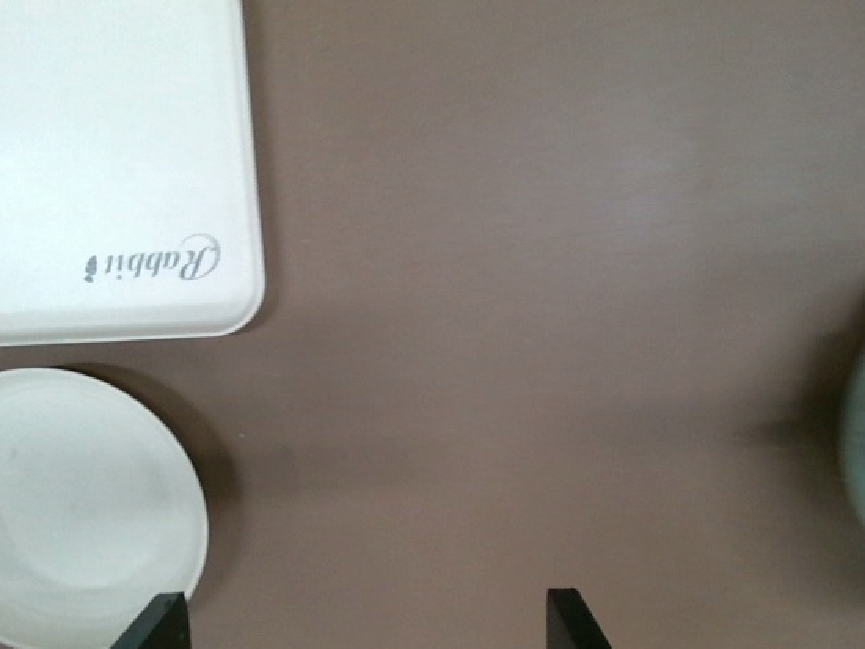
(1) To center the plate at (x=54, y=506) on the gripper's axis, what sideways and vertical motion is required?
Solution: The gripper should go 23.2 centimeters left and 5.7 centimeters down.
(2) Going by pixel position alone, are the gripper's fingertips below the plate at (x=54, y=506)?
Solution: Yes.
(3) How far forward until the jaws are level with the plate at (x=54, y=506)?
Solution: I'd say 24.9 centimeters.
